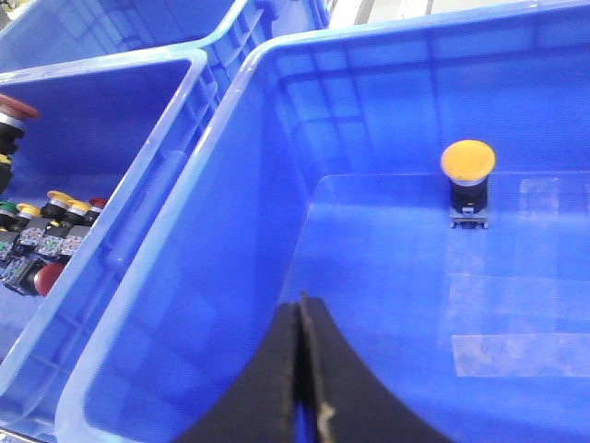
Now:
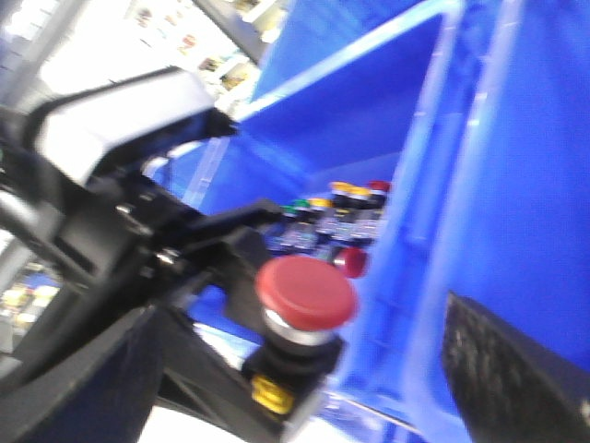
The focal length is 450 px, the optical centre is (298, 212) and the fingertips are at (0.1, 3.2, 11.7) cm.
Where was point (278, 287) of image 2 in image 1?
out of view
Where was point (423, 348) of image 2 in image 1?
[90, 368]
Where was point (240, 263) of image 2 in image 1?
out of view
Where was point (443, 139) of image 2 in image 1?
[164, 172]
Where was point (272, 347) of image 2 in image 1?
out of view
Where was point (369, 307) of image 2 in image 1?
[43, 326]
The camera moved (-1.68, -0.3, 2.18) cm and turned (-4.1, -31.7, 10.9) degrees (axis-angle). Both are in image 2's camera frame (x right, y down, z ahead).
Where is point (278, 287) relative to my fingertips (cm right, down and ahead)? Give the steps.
Match in image 1: out of view, so can't triangulate
Estimated depth ≈ 15.8 cm
Right of the camera = (x - centre x) * depth / focal length = (278 - 298) * 15.8 / 450 = -0.7 cm
Down from the camera = (y - centre y) * depth / focal length = (287 - 212) * 15.8 / 450 = 2.6 cm
From the fingertips = (right, down, depth) - fingertips = (-0.7, 2.6, 15.8) - (0.1, 3.2, 11.7) = (-0.8, -0.6, 4.1) cm
Between the fingers? no
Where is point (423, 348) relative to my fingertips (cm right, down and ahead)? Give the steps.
Match in image 1: (90, 368)
Lens distortion: small
Corrected for the turn = (90, 368) rotated by (4.1, 31.7, -10.9) degrees = (379, 333)
Parallax in x = 379 - 423 = -44 px
Pixels from centre = 379 - 298 = 81 px
Depth = (focal length * move right - pixels from centre * move ahead) / parallax = (450 * (-1.68) - 81 * 2.18) / (-44) = (-756 - 176.58) / (-44) = -932.58 / (-44) = 21.2 cm
Right of the camera = (x - centre x) * depth / focal length = (423 - 298) * 21.2 / 450 = 5.9 cm
Down from the camera = (y - centre y) * depth / focal length = (348 - 212) * 21.2 / 450 = 6.4 cm
From the fingertips = (right, down, depth) - fingertips = (5.9, 6.4, 21.2) - (0.1, 3.2, 11.7) = (5.8, 3.2, 9.5) cm
Between the fingers? no
